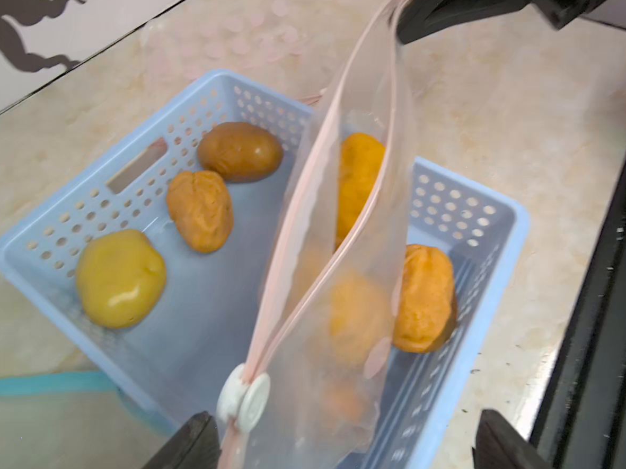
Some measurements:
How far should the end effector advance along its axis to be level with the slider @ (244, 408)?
Close to 0.008 meters.
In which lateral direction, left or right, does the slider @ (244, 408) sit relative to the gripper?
The answer is left.
